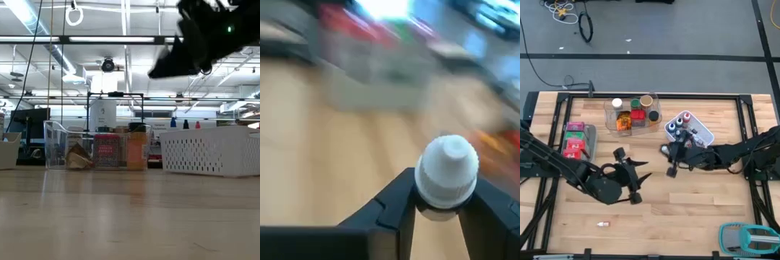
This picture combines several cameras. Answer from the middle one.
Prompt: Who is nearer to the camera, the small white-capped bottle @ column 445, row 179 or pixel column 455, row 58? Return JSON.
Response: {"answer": "small white-capped bottle @ column 445, row 179"}

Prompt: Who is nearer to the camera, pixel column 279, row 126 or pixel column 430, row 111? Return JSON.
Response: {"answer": "pixel column 279, row 126"}

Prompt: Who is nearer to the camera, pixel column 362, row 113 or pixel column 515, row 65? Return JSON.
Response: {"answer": "pixel column 362, row 113"}

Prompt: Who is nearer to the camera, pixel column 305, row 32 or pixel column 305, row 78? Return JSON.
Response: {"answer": "pixel column 305, row 78"}

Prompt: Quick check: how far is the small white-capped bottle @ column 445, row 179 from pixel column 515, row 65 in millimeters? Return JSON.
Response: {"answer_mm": 3496}

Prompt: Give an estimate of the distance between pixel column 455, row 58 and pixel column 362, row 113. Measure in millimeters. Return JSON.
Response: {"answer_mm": 348}

